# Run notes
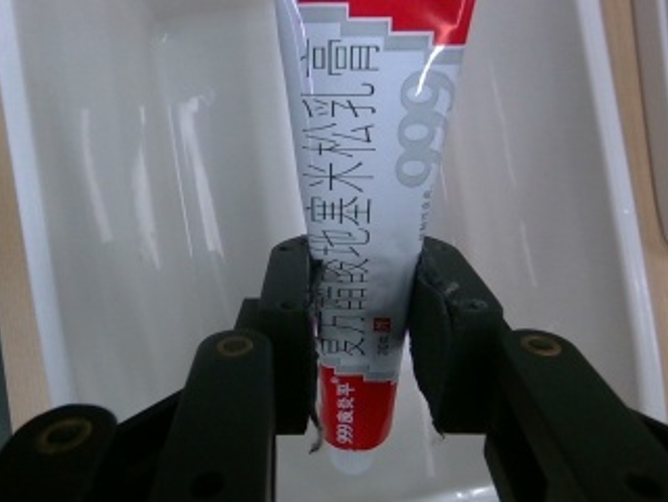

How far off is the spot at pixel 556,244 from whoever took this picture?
Approximately 266 mm
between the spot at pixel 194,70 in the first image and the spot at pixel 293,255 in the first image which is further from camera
The spot at pixel 194,70 in the first image
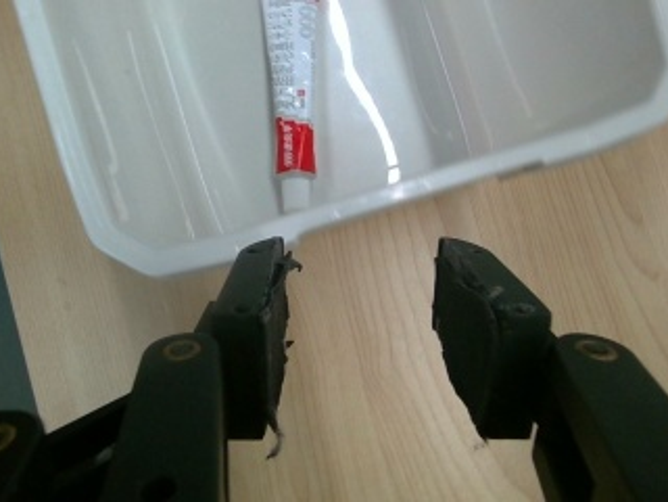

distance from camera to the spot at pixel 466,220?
Approximately 255 mm
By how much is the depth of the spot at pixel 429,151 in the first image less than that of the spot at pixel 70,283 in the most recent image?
162 mm
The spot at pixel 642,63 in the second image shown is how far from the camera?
Approximately 262 mm
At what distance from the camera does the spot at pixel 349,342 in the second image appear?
Approximately 248 mm
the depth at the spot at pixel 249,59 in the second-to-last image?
Approximately 265 mm
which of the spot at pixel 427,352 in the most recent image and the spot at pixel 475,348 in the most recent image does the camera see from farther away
The spot at pixel 427,352 in the most recent image
